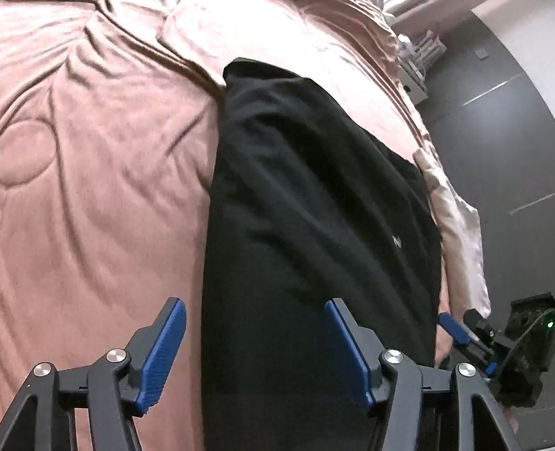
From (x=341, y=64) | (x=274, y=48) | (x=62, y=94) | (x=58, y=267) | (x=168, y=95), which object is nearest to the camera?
(x=58, y=267)

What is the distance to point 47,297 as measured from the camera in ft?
0.343

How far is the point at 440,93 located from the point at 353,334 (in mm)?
1842

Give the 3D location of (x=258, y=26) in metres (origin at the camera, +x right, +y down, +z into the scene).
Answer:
(-0.021, -0.312, 0.336)

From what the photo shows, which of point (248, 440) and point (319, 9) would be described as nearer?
point (248, 440)

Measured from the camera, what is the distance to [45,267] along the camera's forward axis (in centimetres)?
10.9

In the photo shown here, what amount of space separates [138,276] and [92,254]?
3.2 centimetres

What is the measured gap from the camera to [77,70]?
5.94 inches

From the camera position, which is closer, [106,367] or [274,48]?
[106,367]

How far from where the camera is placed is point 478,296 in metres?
0.439

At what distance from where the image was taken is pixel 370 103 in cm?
48.1

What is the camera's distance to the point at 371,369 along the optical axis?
7.1 centimetres

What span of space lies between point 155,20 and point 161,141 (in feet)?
0.609

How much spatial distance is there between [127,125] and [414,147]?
2.010 ft

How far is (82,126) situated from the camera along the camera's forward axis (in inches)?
5.70

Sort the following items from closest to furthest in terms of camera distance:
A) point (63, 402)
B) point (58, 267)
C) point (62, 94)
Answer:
1. point (63, 402)
2. point (58, 267)
3. point (62, 94)

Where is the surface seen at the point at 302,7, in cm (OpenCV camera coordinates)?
(7.6, -51.9, 48.6)

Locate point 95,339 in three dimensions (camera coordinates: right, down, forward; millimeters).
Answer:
(-101, 64, 115)

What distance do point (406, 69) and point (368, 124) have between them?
119.4 centimetres

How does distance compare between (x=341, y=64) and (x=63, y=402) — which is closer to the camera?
(x=63, y=402)

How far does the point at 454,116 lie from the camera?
128.8 cm

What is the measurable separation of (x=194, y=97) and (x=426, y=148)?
673 mm

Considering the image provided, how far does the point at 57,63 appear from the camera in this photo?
140 mm
